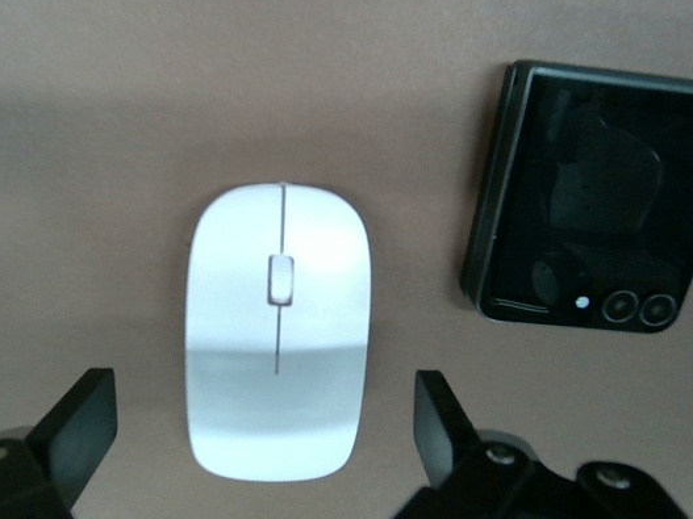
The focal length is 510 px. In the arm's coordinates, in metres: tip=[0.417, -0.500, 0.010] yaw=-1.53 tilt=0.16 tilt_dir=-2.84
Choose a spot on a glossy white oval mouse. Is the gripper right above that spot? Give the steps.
Glossy white oval mouse: at (278, 326)
Where the gripper would land: (265, 401)
Error right in the image ~ 0.005 m
Error up in the image ~ 0.030 m
Image right, in the arm's axes = (cos(yaw), sin(yaw)) = (cos(-1.53), sin(-1.53)) = (0.041, -0.999)
Image up, in the arm's axes = (-sin(yaw), cos(yaw)) = (0.999, 0.041)
Move = error right * image right + error up * image up = 0.005 * (0.041, -0.999) + 0.030 * (0.999, 0.041) = (0.030, -0.004) m
Target = tip + move = (0.417, -0.500) + (0.030, -0.004) = (0.447, -0.504) m
Distance to move = sqrt(0.030**2 + (-0.004)**2) = 0.030 m
Lined up (within 0.02 m)? 0.030 >= 0.02, so no
